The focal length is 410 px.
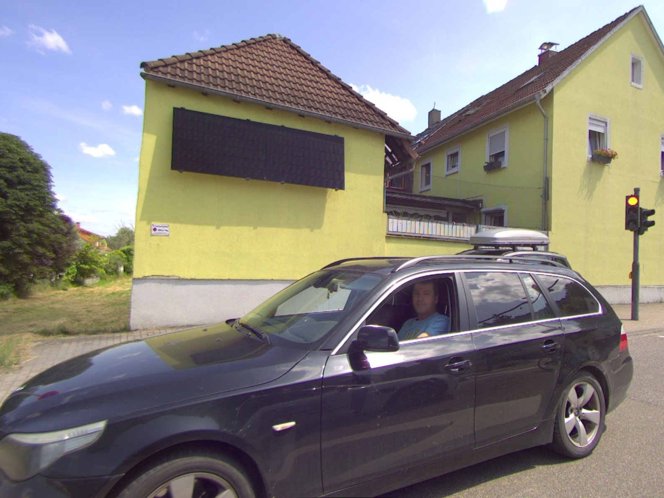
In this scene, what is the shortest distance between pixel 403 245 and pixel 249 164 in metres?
4.06

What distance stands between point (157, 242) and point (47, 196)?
3233cm

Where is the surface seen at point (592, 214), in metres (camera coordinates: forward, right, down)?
(12.65, 8.30, -1.05)

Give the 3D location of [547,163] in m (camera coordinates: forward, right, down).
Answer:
(11.99, 6.46, -2.47)

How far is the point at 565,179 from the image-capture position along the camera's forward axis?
40.0ft

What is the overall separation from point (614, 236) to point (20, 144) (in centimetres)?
3976

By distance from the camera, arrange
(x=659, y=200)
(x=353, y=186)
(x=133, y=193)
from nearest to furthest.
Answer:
(x=133, y=193), (x=353, y=186), (x=659, y=200)

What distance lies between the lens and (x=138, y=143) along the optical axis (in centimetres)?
745

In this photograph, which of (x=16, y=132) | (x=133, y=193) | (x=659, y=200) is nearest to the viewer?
(x=133, y=193)

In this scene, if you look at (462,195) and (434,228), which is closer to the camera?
(434,228)

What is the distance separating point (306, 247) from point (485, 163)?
8.62 meters

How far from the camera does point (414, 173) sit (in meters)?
19.8

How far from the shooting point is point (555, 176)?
12.0m

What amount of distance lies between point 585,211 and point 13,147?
3738 centimetres

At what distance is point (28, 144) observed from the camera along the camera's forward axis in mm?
33784

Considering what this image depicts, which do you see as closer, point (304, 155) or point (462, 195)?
point (304, 155)

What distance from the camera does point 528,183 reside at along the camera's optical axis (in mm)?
12658

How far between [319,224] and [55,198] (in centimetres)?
3350

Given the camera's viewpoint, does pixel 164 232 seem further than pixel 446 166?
No

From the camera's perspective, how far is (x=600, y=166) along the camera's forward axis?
12819 millimetres

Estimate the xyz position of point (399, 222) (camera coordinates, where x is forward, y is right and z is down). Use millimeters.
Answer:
(9808, 1621, -611)

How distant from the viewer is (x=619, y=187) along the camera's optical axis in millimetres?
13233

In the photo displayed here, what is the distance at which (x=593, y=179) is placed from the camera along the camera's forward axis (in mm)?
12719
